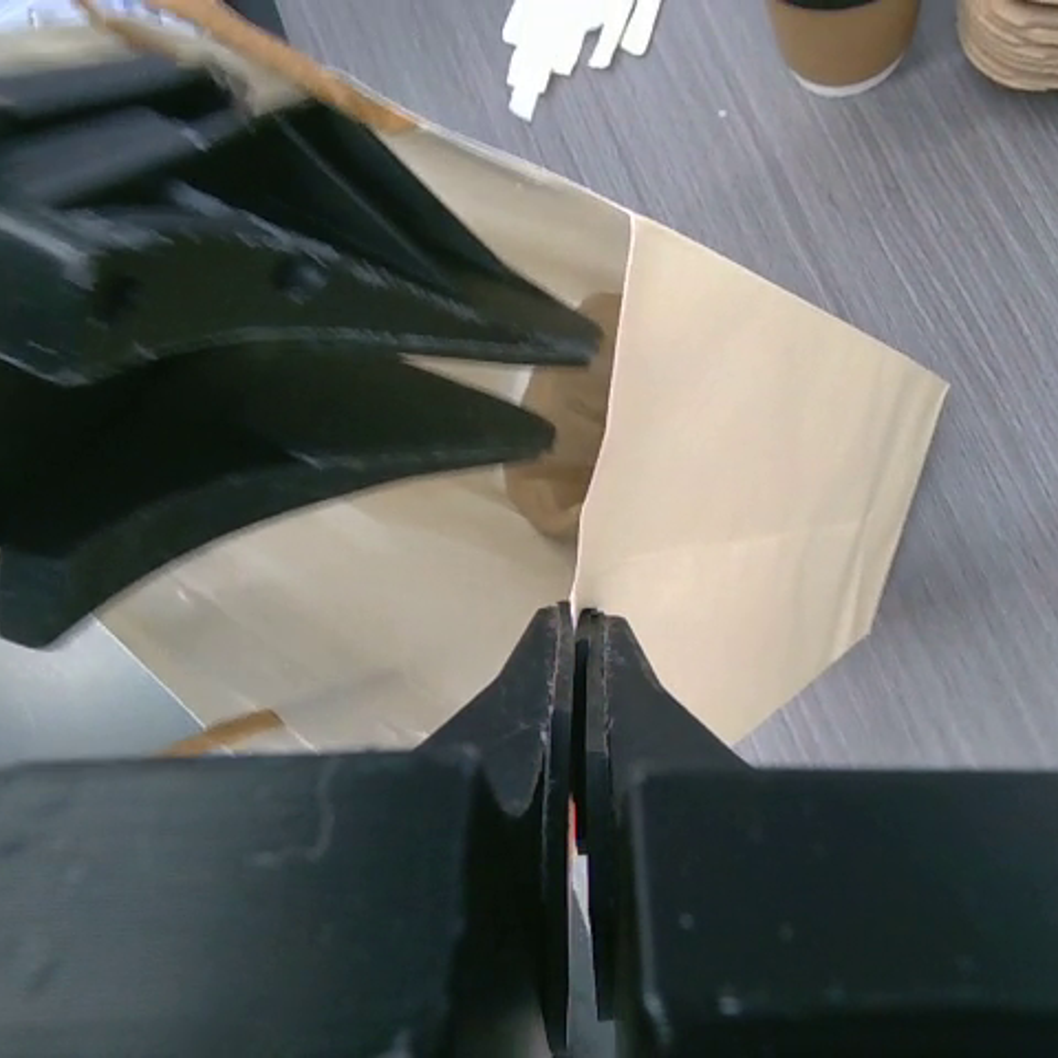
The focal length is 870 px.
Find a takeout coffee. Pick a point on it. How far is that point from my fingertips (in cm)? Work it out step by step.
Where the fingertips would meet: at (586, 632), depth ~ 14.9 cm
Takeout coffee: at (843, 45), depth ~ 38.2 cm
Ahead = object depth - fingertip depth = 38.2 - 14.9 = 23.3 cm
Right of the fingertips ~ 11.0 cm
Down from the fingertips ~ -23.4 cm
Straight-line distance = sqrt(ahead**2 + right**2 + down**2) = sqrt(23.3**2 + 11.0**2 + (-23.4)**2) = 34.8 cm
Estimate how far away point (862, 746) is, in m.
0.397
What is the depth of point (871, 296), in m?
0.418
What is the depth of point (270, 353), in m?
0.182
